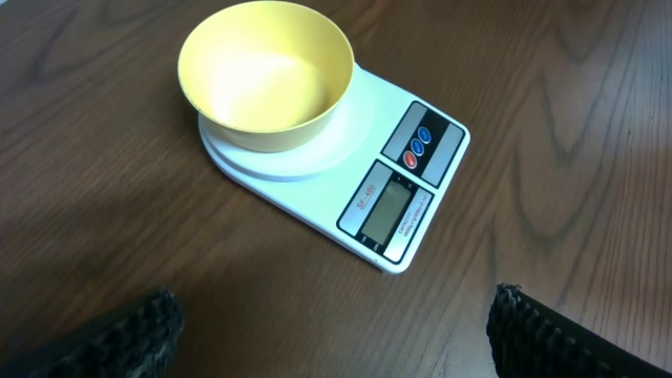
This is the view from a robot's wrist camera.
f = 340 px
farther from lens, point 119,319 or point 573,56 = point 573,56
camera-to-point 341,113 distance (centimeters) = 27.5
range offset point 578,182 behind point 401,243 (centimeters) = 5.4
depth at point 458,229 (centimeters) = 27.9
3D distance between point 119,319 and point 401,243 (centimeters) = 20.4
point 224,207–point 578,182 distance (centimeters) = 31.2
